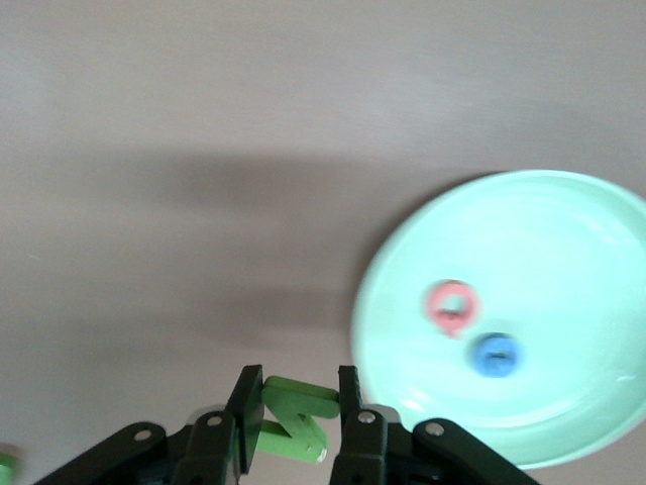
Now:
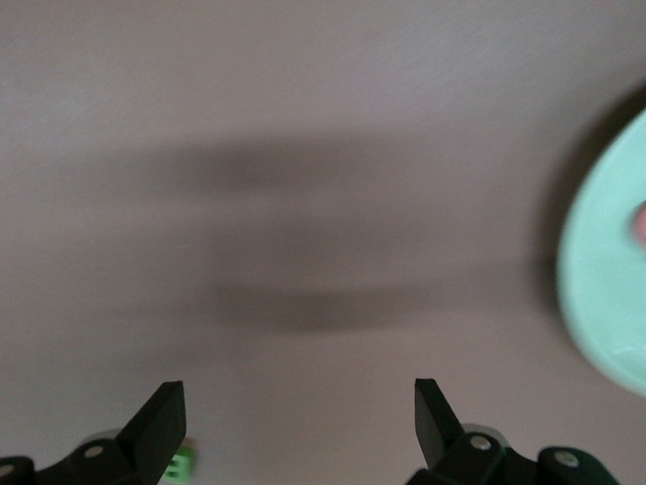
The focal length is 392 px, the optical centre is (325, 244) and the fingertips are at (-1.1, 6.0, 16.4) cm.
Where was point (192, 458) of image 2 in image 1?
[14, 465]
